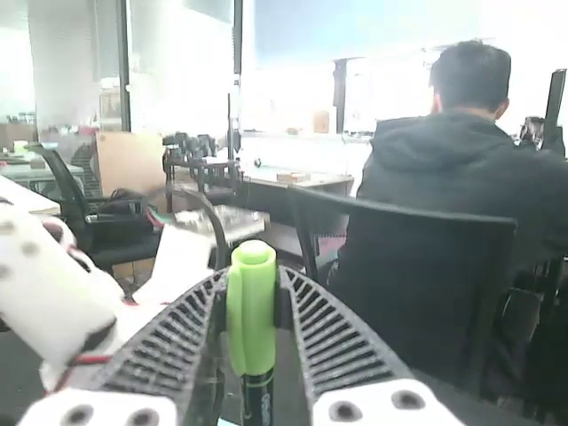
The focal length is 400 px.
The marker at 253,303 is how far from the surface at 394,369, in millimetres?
about 48 mm
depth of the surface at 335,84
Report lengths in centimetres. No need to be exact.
about 269 cm
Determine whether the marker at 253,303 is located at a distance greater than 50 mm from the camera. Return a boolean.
true
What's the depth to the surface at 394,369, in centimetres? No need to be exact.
about 9 cm
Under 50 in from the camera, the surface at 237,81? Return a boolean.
false
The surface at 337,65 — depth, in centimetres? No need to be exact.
about 265 cm
